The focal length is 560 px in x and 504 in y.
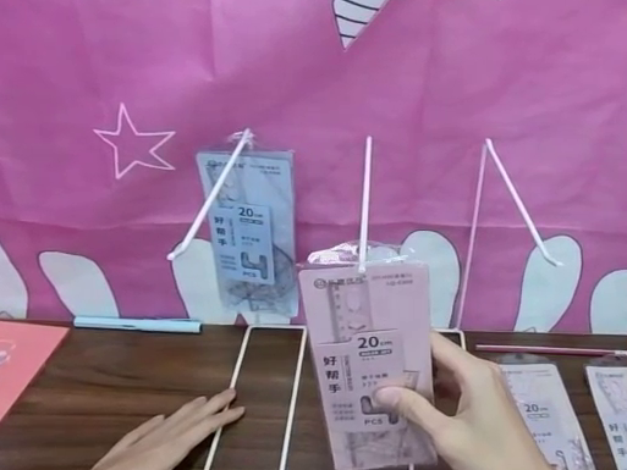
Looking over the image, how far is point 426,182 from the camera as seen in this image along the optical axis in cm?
56.7

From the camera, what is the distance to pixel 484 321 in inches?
26.29

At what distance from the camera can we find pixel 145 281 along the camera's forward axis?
0.662m

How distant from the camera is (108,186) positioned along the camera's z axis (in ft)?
1.840

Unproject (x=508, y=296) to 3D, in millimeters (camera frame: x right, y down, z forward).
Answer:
(230, 82, 644)

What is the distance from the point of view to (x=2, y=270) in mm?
669

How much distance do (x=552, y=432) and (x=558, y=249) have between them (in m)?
0.209

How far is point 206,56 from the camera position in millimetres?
457

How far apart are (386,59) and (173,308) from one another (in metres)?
0.402

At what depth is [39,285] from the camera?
0.686m

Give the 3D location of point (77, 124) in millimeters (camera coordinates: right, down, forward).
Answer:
(-200, -108, 528)

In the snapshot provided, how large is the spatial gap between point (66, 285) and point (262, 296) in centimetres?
21.8

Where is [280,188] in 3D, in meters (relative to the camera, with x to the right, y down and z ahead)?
(-0.029, -0.048, 0.532)

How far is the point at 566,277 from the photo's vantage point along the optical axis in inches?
24.23

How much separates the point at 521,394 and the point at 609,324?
6.65 inches

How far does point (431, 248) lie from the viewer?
2.001 ft
